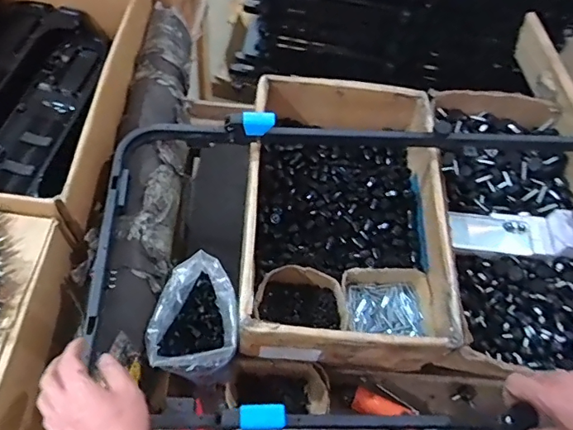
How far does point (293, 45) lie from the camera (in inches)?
75.38

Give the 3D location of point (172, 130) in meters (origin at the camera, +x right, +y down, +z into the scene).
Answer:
(-0.200, -0.148, 0.841)

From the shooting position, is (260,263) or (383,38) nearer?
(260,263)

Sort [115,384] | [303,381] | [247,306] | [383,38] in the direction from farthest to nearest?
[383,38] > [303,381] > [247,306] > [115,384]

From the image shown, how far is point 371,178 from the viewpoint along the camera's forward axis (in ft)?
3.396

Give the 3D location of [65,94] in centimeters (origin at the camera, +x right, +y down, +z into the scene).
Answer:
(-45.8, -24.9, 98.2)

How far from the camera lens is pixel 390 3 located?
1647mm

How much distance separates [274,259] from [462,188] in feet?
1.410

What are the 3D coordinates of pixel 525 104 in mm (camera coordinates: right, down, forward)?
(509, -236, 1068)

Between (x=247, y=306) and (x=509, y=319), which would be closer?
(x=247, y=306)

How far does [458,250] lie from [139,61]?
715mm

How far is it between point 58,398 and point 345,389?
0.536 m

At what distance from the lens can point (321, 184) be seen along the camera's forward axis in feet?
3.454

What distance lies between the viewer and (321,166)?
3.494ft

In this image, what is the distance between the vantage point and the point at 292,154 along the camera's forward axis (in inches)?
41.30

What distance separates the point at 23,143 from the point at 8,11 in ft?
1.064

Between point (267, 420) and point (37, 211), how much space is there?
445 mm

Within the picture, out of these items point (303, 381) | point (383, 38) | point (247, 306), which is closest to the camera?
point (247, 306)

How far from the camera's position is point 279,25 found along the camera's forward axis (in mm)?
1864

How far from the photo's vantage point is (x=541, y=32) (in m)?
1.141

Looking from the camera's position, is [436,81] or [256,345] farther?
[436,81]

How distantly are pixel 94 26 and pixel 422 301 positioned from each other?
0.948 m

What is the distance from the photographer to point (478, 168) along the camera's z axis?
42.01 inches
